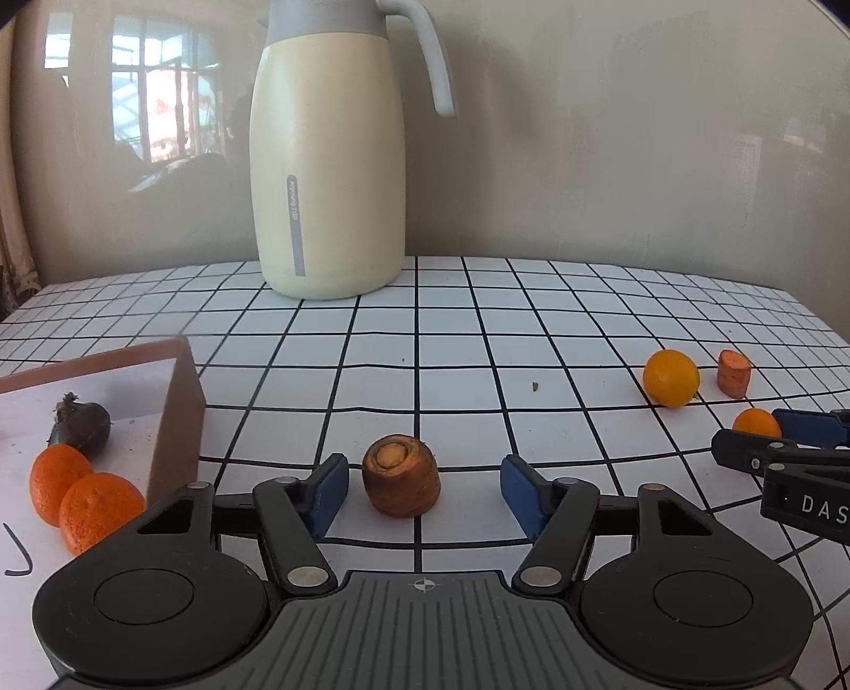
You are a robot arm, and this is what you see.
What depth does the camera see the dark root vegetable at?
a) 0.146 m
b) 0.204 m
c) 0.104 m
-> a) 0.146 m
Verify: width of the brown carrot stub > 0.015 m?
a) Yes
b) No
-> a) Yes
Say the depth of the cardboard box.
a) 0.150 m
b) 0.103 m
-> a) 0.150 m
Tell me which of the tall cream thermos jug and the brown carrot stub sits nearer to the lens.
a) the tall cream thermos jug
b) the brown carrot stub
-> b) the brown carrot stub
